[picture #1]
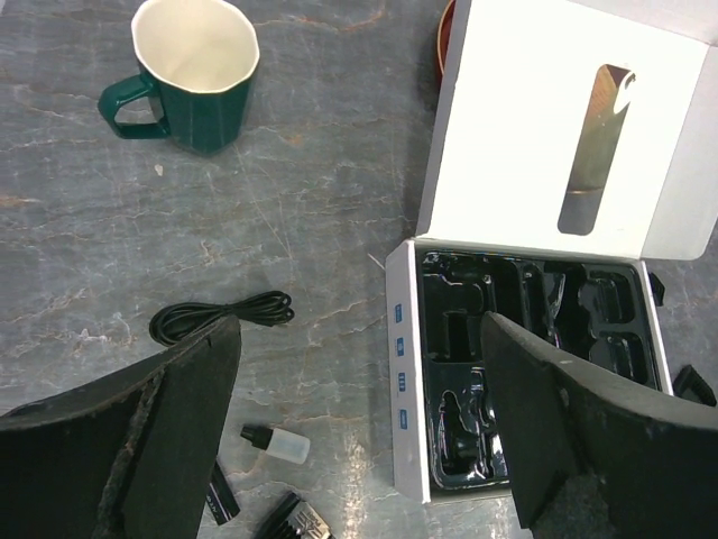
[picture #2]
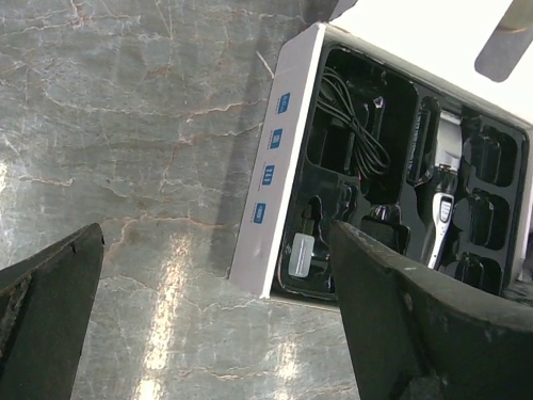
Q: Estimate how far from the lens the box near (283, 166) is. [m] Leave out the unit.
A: 0.303
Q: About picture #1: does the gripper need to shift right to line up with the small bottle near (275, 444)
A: no
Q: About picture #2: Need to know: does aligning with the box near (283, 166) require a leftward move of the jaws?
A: no
